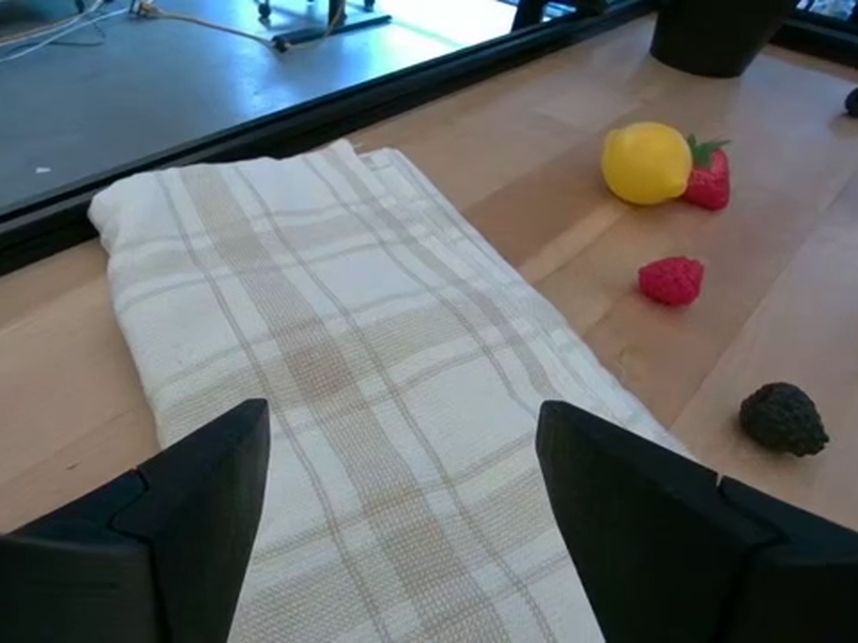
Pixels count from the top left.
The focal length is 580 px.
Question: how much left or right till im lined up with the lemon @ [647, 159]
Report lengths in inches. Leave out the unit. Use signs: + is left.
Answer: -6.2

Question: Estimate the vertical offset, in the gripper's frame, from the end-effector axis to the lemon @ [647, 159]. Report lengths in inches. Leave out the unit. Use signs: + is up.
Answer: 1.3

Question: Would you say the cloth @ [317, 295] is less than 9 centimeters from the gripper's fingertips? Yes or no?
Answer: no

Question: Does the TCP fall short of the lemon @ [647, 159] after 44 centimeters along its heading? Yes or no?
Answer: no

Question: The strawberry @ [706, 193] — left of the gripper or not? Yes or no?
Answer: no

